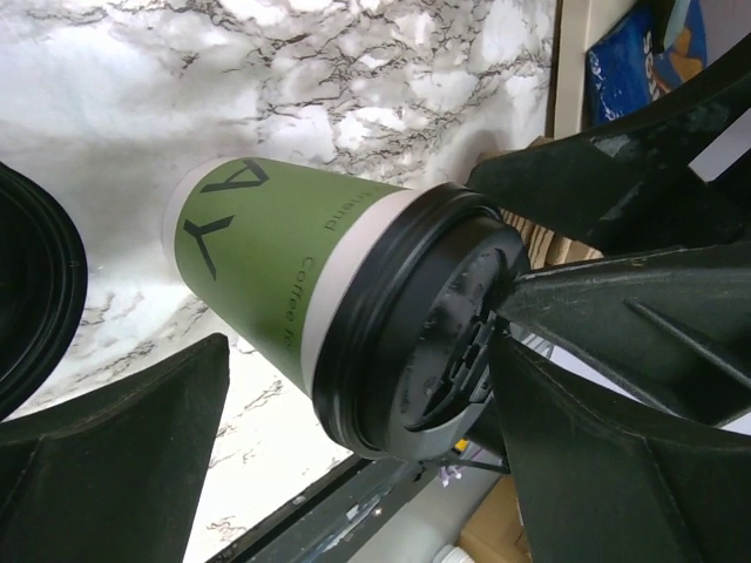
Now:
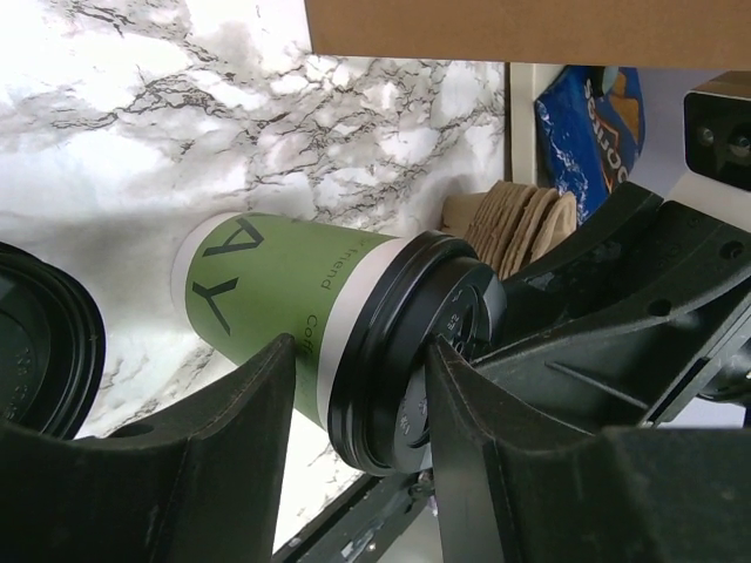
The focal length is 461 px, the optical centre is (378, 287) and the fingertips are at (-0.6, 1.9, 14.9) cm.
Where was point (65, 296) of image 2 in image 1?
[41, 215]
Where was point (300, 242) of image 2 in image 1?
[306, 184]
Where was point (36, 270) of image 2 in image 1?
[11, 183]
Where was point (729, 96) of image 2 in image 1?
out of view
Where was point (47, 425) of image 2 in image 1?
[26, 352]
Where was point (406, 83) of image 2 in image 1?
[444, 16]
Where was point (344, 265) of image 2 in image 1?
[349, 212]
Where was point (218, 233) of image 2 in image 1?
[221, 170]
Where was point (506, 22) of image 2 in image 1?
out of view
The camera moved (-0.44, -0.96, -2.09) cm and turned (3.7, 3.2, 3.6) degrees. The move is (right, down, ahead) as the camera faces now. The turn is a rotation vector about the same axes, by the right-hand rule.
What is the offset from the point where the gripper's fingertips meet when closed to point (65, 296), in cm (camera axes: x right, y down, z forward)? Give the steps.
Match in image 1: (41, 215)
Lens distortion: small
Without the rotation = (41, 215) rotated by (-3.7, -3.2, -3.6) degrees = (-1, 266)
Parallax in x = -1 - 65 = -66 px
Pixels from centre = -1 - 378 = -379 px
Depth = (focal length * move right - pixels from centre * move ahead) / parallax = (461 * (-0.44) - (-379) * (-2.09)) / (-66) = (-202.84 - 792.11) / (-66) = -994.95 / (-66) = 15.1 cm
Right of the camera = (x - centre x) * depth / focal length = (65 - 378) * 15.1 / 461 = -10.3 cm
Down from the camera = (y - centre y) * depth / focal length = (296 - 287) * 15.1 / 461 = 0.3 cm
From the fingertips = (right, down, depth) - fingertips = (-10.3, 0.3, 15.1) - (-0.6, 1.9, 14.9) = (-9.7, -1.6, 0.2) cm
Between the fingers? no
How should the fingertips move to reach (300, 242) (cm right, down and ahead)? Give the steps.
Match in image 1: (306, 184)
Lens distortion: small
Without the rotation = (306, 184) rotated by (-3.7, -3.2, -3.6) degrees = (275, 219)
Parallax in x = 275 - 300 = -25 px
Pixels from centre = 275 - 378 = -103 px
Depth = (focal length * move right - pixels from centre * move ahead) / parallax = (461 * (-0.44) - (-103) * (-2.09)) / (-25) = (-202.84 - 215.27) / (-25) = -418.11 / (-25) = 16.7 cm
Right of the camera = (x - centre x) * depth / focal length = (300 - 378) * 16.7 / 461 = -2.8 cm
Down from the camera = (y - centre y) * depth / focal length = (242 - 287) * 16.7 / 461 = -1.6 cm
From the fingertips = (right, down, depth) - fingertips = (-2.8, -1.6, 16.7) - (-0.6, 1.9, 14.9) = (-2.2, -3.5, 1.8) cm
Between the fingers? no
